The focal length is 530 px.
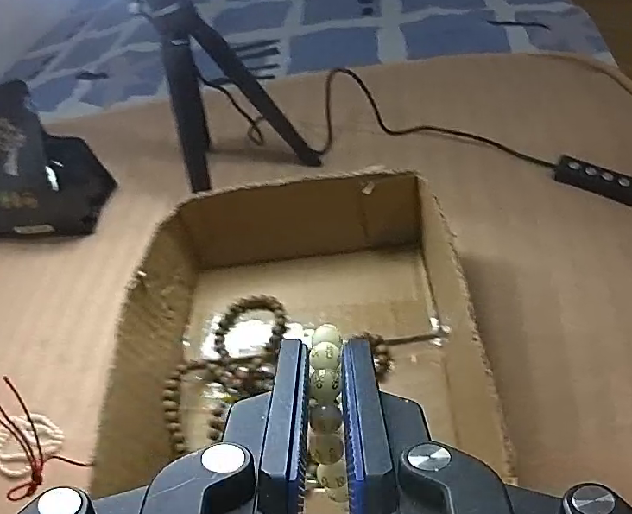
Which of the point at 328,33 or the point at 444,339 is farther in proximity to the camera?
the point at 328,33

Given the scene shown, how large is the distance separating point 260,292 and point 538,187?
21.7cm

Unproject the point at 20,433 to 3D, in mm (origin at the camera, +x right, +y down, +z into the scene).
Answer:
(-198, 122, 304)

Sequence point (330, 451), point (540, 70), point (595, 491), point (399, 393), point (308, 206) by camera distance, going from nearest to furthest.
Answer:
point (595, 491), point (330, 451), point (399, 393), point (308, 206), point (540, 70)

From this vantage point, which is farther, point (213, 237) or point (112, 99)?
point (112, 99)

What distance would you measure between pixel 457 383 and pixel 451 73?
354 mm

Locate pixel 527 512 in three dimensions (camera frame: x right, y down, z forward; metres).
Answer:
(0.032, 0.040, 0.071)

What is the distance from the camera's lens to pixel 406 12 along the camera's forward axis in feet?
2.151

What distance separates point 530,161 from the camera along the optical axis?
0.392 metres

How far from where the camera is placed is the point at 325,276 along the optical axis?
34.5cm

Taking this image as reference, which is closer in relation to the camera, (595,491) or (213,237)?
(595,491)

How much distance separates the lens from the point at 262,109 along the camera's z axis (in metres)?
0.405

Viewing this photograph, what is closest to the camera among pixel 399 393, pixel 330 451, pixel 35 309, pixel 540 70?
pixel 330 451

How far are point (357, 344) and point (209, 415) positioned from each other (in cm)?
19.8

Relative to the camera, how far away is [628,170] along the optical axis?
36.8 cm

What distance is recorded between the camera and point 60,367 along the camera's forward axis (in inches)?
13.37

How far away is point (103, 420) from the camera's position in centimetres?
23.1

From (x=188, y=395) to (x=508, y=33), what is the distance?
532 mm

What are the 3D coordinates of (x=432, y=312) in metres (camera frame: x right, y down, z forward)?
(0.069, 0.033, 0.309)

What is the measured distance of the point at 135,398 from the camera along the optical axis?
0.260 m

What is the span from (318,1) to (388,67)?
29.3cm

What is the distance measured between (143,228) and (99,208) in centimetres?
6.3

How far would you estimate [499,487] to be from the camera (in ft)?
0.239
